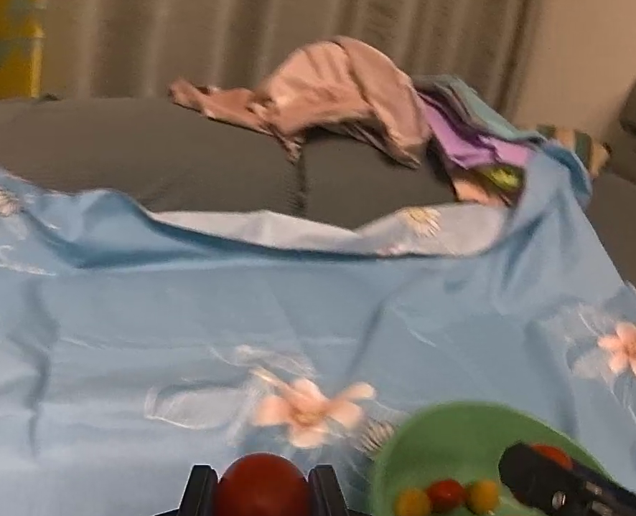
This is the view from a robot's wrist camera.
**Please report the distance between the lens and point 331,281. Give it in cm. Roughly is fine.**
Close to 58 cm.

**what depth is point 482,87 at
Give it in cm. Roughly is fine.**
It's roughly 131 cm from the lens.

**Report the depth value at point 475,256. Give it in cm. Roughly is fine.**
The camera is 65 cm from point 475,256.

